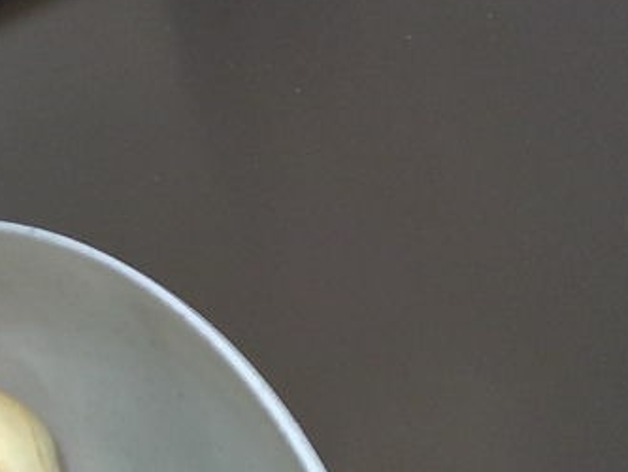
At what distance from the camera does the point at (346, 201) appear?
29.4 centimeters
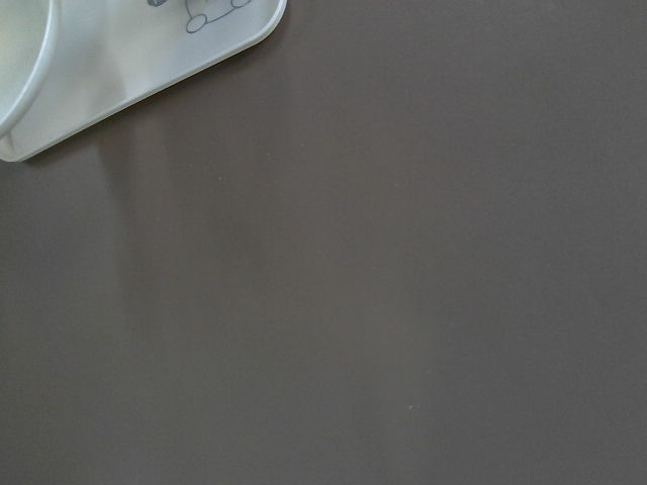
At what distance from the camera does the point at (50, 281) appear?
40.2 centimeters
